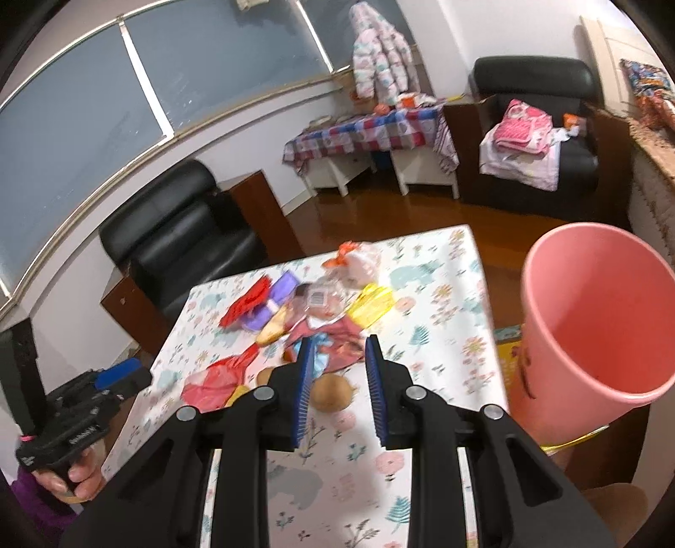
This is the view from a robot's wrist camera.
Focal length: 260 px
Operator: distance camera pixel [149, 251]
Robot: Roughly 45.2in.
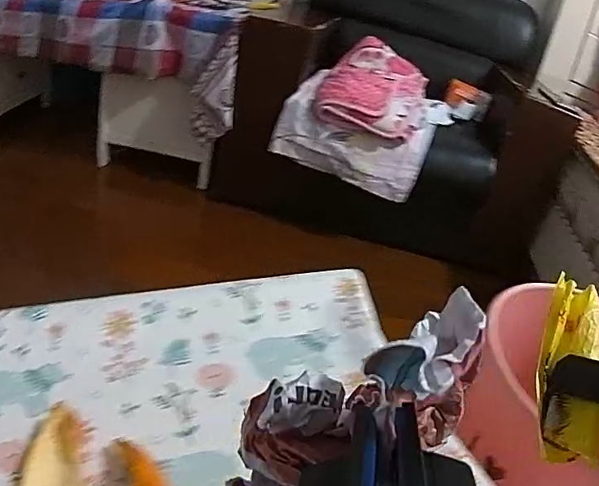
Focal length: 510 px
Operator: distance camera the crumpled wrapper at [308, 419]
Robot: Roughly 5.0in.
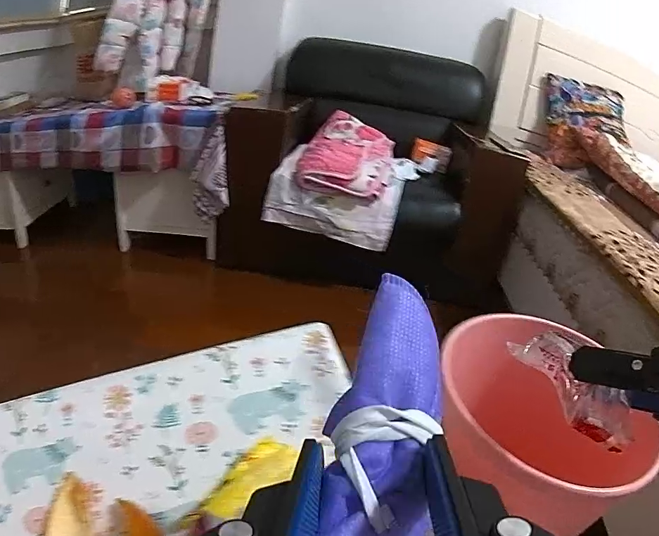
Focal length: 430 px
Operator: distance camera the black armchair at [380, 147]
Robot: Roughly 55.6in.
